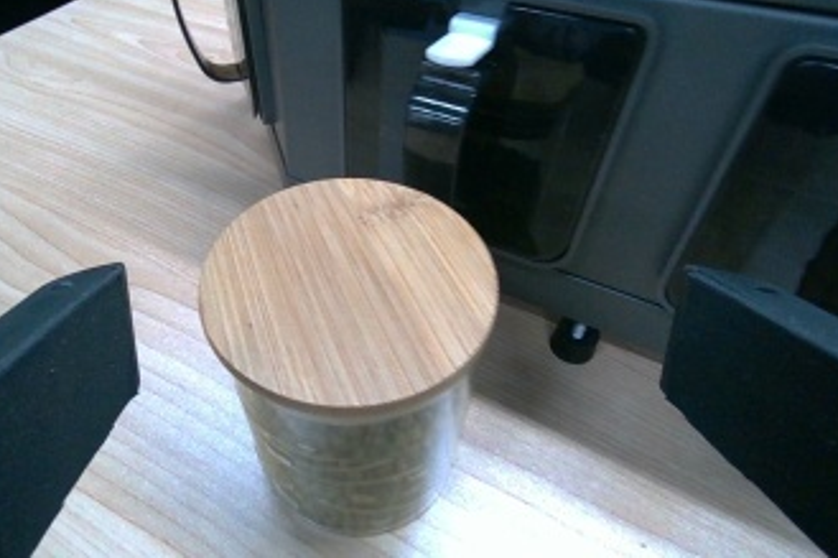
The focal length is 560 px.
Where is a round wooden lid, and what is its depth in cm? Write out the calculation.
Position in the image: (350, 284)
Edges: (199, 295), (497, 295)
Span in pixels = 497 - 199 = 298 px
True span: about 6.5 cm
Depth = focal length * true span / span in pixels = 560 * 6.5 / 298 = 12.2 cm
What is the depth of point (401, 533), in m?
0.167
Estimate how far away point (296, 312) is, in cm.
11.8
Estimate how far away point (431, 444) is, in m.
0.130
